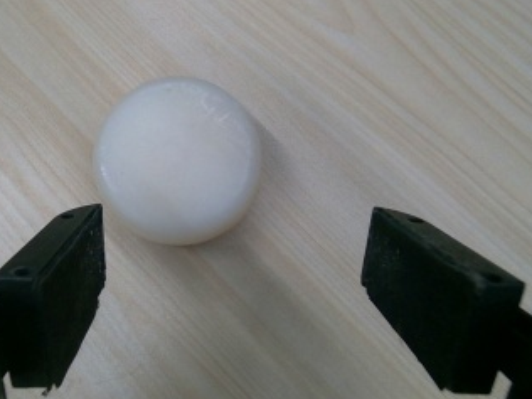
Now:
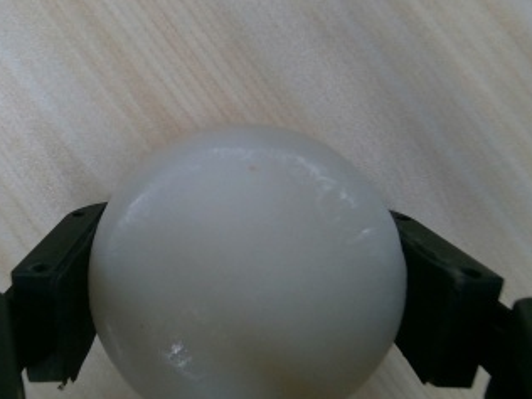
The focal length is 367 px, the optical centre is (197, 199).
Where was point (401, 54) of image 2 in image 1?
[257, 55]
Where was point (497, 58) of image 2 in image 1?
[310, 50]
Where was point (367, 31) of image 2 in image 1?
[236, 46]
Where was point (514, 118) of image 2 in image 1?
[329, 80]
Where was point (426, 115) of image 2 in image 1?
[279, 84]
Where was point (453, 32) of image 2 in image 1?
[283, 41]
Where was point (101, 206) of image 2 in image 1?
on the gripper
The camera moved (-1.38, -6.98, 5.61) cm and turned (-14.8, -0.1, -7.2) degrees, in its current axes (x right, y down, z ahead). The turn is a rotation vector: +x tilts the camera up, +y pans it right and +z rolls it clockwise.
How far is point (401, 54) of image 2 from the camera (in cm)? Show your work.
Match in image 1: (257, 55)
Lens distortion: small
Corrected for the turn = (257, 55) rotated by (14.8, 0.1, 7.2) degrees = (294, -59)
Parallax in y = -59 − 54 = -113 px
Pixels from centre = -59 − 199 = -258 px
Depth = (focal length × move down − pixels from centre × move ahead) ÷ parallax = (367 × (-6.98) − (-258) × 5.61) ÷ (-113) = (-2561.66 − (-1447.38)) ÷ (-113) = -1114.28 ÷ (-113) = 9.9 cm
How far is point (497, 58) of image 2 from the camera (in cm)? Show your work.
Match in image 1: (310, 50)
Lens distortion: small
Corrected for the turn = (310, 50) rotated by (14.8, 0.1, 7.2) degrees = (355, -57)
Parallax in x = 355 − 497 = -142 px
Pixels from centre = 355 − 197 = 158 px
Depth = (focal length × move right − pixels from centre × move ahead) ÷ parallax = (367 × (-1.38) − 158 × 5.61) ÷ (-142) = (-506.46 − 886.38) ÷ (-142) = -1392.84 ÷ (-142) = 9.8 cm
